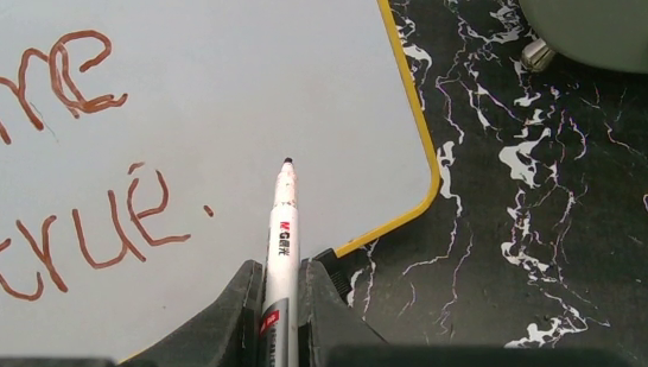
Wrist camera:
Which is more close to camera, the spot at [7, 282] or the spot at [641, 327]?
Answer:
The spot at [7, 282]
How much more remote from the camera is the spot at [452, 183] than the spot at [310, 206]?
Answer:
About 7.4 centimeters
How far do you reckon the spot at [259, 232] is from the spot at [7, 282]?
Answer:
About 13.3 centimeters
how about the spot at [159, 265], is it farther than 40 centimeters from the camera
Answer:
No
